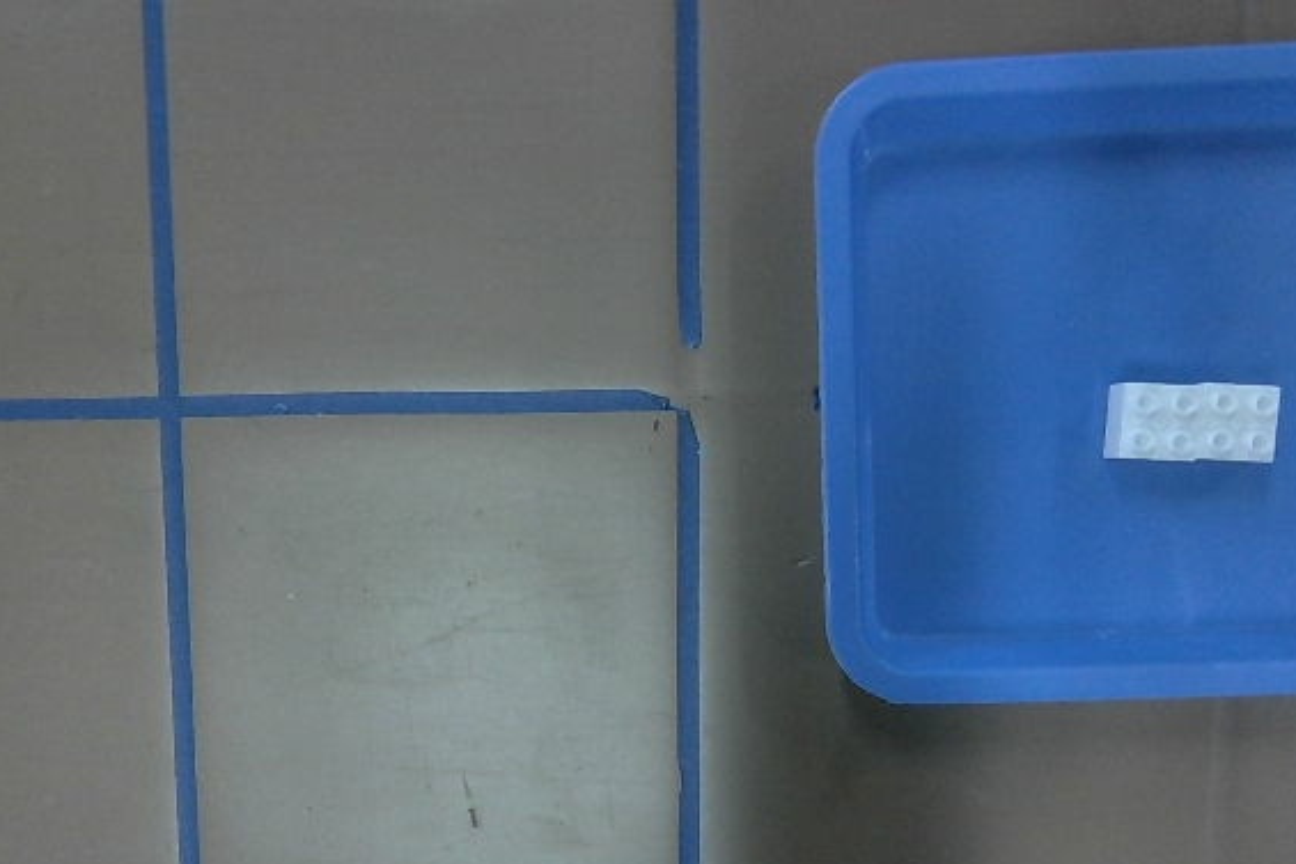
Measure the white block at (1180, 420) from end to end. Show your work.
Actual size ≈ 7.0 cm
Opposite edges: (1107, 419), (1276, 423)
Size in the image = √((1276 - 1107)² + (423 - 419)²) = 169 px
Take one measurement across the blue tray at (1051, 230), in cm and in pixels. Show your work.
Actual size ≈ 26.0 cm
Opposite edges: (1098, 53), (1115, 694)
Size in the image = √((1115 - 1098)² + (694 - 53)²) = 641 px
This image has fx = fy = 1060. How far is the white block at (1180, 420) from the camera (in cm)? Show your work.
Distance = focal length × actual size / size in the image = 1060 × 7.0 / 169 = 43.9 cm
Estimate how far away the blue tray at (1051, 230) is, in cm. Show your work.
Distance = focal length × actual size / size in the image = 1060 × 26.0 / 641 = 43.0 cm
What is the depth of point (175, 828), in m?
0.512
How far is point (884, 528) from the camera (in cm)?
47.8
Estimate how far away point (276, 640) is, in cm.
50.0
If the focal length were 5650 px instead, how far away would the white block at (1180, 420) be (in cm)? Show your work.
Distance = focal length × actual size / size in the image = 5650 × 7.0 / 169 = 234.0 cm
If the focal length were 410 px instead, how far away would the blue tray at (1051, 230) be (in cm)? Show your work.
Distance = focal length × actual size / size in the image = 410 × 26.0 / 641 = 16.6 cm
